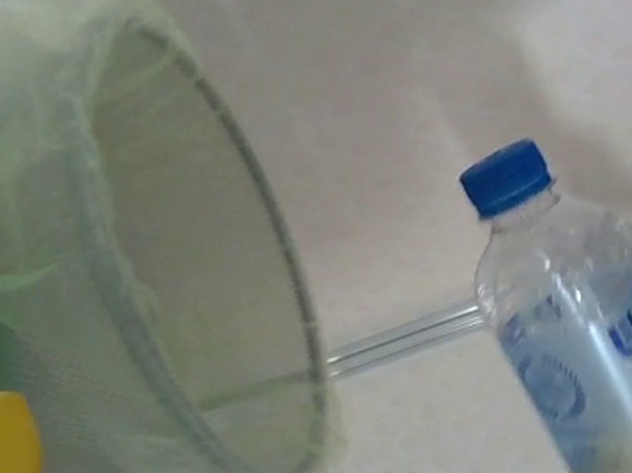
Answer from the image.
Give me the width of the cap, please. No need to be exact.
About 2 centimetres.
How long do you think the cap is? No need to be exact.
Probably 3 centimetres.
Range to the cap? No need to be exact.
That's 26 centimetres.
